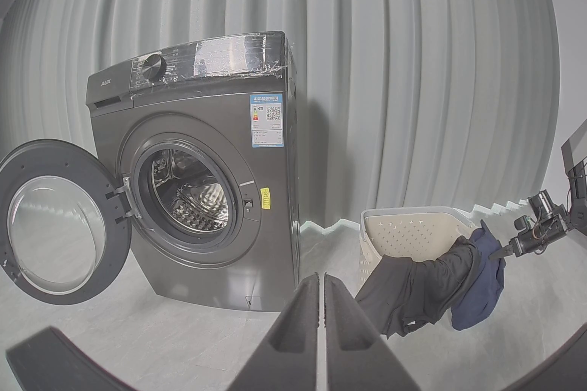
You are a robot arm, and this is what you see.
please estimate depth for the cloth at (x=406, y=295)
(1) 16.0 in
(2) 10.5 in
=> 1
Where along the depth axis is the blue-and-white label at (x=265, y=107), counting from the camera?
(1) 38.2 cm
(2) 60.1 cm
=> 1
